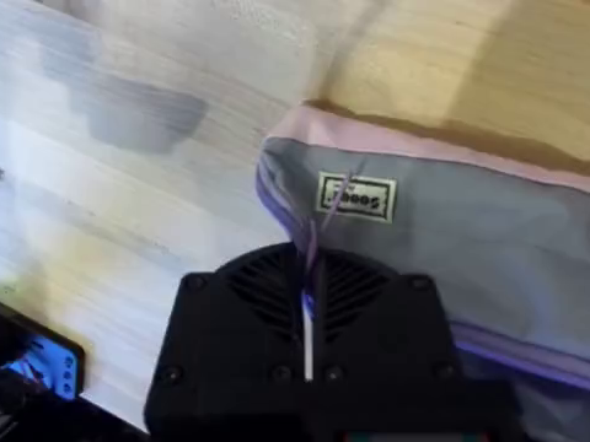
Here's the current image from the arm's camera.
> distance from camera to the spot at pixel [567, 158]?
Roughly 22.2 cm.
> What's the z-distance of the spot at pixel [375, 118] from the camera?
Approximately 24.5 cm.
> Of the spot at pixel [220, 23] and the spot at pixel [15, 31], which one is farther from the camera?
The farther one is the spot at pixel [15, 31].
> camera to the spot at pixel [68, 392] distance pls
44.3 cm from the camera.
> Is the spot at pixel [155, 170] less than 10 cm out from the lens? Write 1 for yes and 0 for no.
0
